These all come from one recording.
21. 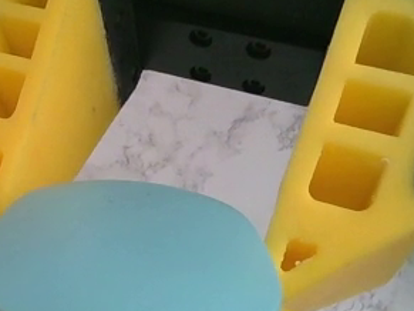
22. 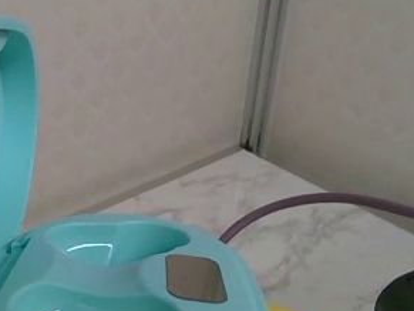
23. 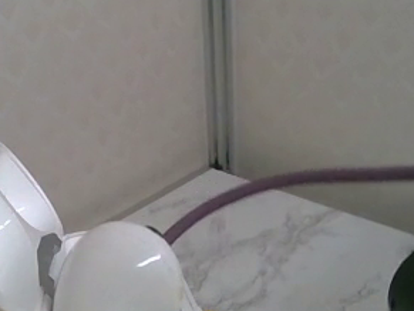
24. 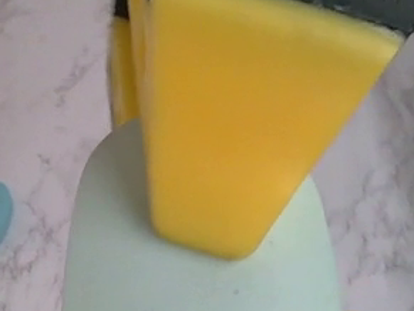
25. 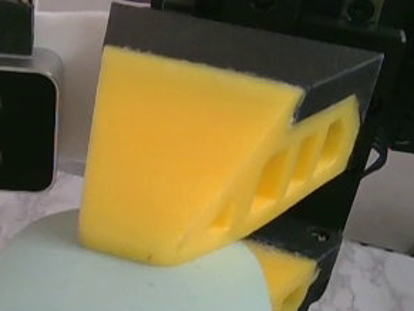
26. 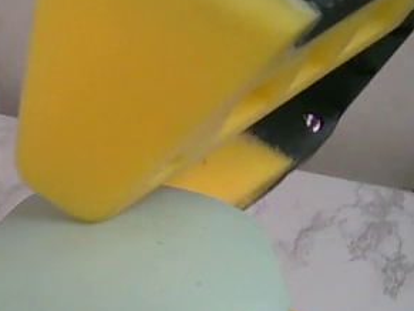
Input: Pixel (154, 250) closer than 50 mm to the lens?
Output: no
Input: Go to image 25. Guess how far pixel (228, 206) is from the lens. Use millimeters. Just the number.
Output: 84
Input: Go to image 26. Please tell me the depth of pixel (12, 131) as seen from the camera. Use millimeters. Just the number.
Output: 763
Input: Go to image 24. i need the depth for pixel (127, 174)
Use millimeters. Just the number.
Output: 87
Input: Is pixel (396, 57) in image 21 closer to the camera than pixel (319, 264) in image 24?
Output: no
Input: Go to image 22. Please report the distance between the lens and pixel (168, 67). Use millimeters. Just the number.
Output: 838
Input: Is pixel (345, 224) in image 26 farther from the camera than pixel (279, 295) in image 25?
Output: yes
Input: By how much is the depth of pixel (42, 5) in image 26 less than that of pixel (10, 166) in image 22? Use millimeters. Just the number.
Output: 35
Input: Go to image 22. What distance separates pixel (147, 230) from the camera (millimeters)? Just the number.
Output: 100
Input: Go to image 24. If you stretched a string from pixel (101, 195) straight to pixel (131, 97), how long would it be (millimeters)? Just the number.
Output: 45
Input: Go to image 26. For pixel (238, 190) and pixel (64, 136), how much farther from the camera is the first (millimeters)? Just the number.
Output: 65
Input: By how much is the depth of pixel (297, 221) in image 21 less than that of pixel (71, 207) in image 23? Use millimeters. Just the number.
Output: 702
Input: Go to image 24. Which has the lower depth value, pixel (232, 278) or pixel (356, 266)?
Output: pixel (232, 278)
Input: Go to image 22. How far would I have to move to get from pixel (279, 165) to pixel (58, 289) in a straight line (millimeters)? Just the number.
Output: 990
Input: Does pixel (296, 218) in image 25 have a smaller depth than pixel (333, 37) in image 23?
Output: yes
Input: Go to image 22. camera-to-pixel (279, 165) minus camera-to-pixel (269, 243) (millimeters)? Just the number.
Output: 277
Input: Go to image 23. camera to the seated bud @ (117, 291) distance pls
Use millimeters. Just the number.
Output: 61
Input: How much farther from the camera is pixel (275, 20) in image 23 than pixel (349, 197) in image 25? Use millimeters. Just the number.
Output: 726
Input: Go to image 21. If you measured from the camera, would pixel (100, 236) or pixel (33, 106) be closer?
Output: pixel (100, 236)
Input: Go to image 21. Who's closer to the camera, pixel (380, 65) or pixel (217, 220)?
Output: pixel (217, 220)
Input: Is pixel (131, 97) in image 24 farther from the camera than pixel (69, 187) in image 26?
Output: yes
